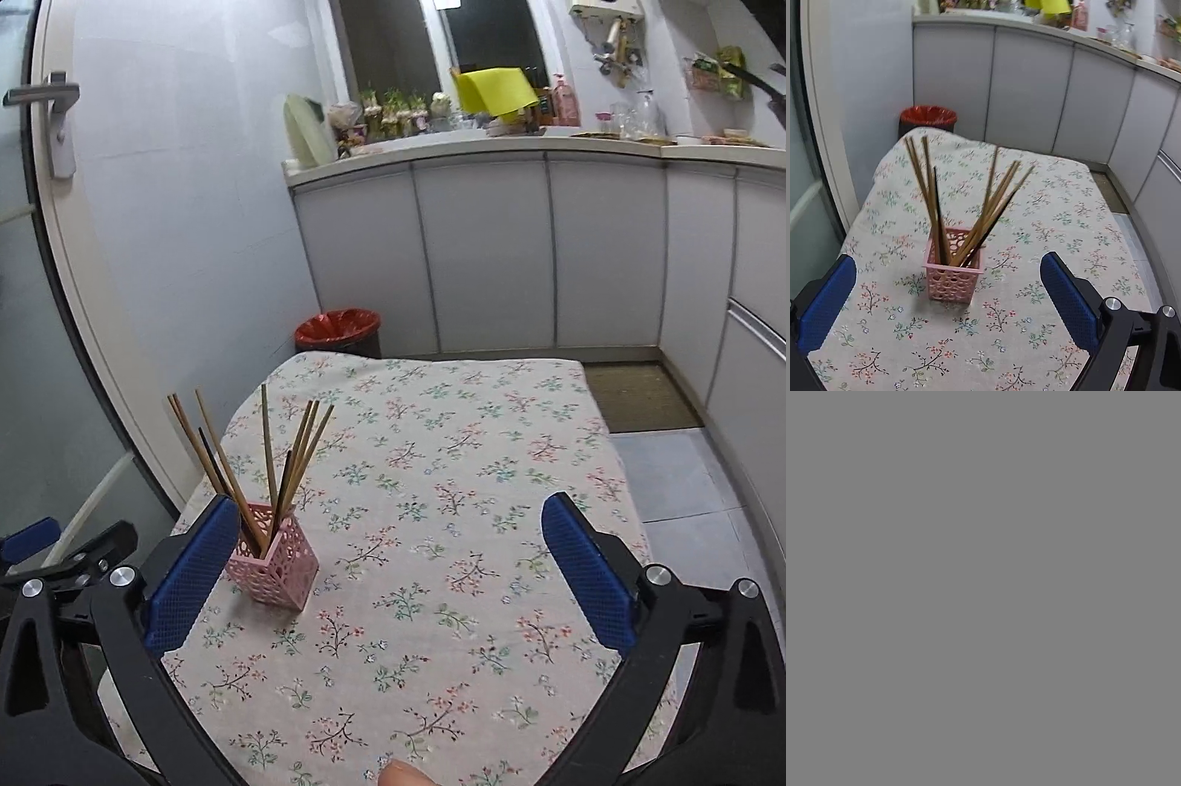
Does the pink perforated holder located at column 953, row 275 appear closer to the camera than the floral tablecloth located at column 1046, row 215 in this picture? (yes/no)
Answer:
Yes.
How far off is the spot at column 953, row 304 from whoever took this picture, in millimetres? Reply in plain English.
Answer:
The picture puts the spot at column 953, row 304 at a depth of 325 millimeters.
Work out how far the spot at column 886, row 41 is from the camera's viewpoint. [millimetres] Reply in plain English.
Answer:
In camera coordinates, the spot at column 886, row 41 has a depth of 644 millimeters.
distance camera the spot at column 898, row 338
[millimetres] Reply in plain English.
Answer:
From the look of it, the spot at column 898, row 338 is 263 millimeters from the camera.
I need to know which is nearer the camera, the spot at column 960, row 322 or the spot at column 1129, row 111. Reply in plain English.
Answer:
Of the spot at column 1129, row 111 and the spot at column 960, row 322, the one nearer the lens is the spot at column 960, row 322.
